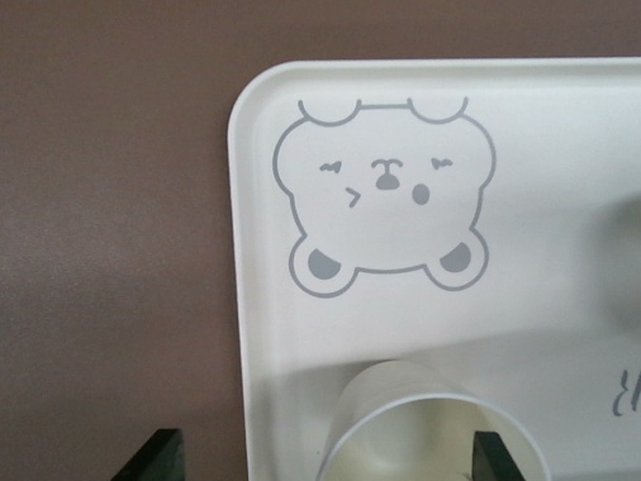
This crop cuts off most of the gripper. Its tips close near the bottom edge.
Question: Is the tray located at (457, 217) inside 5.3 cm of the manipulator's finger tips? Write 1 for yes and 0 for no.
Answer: 0

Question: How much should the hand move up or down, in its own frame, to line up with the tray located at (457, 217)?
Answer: up: 8.2 cm

